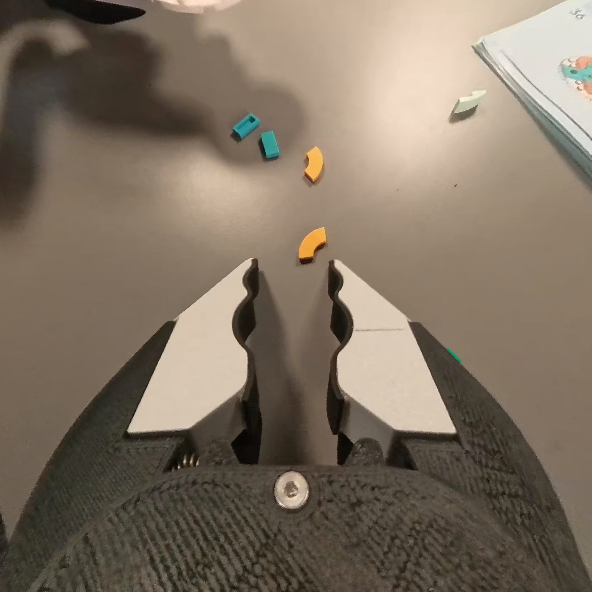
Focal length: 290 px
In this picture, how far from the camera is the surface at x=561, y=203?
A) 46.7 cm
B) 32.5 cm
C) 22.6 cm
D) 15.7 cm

D

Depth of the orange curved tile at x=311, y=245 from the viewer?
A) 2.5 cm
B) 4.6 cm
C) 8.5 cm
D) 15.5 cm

D

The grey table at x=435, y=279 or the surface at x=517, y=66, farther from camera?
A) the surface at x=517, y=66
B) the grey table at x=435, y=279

A

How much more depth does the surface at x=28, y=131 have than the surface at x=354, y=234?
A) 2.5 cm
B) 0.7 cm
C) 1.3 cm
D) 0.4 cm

A

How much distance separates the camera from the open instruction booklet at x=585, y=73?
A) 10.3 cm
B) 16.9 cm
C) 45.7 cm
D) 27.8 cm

B

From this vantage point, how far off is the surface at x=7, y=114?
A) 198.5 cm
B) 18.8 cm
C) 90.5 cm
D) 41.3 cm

B

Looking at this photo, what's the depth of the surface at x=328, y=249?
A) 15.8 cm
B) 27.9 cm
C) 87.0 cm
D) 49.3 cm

A

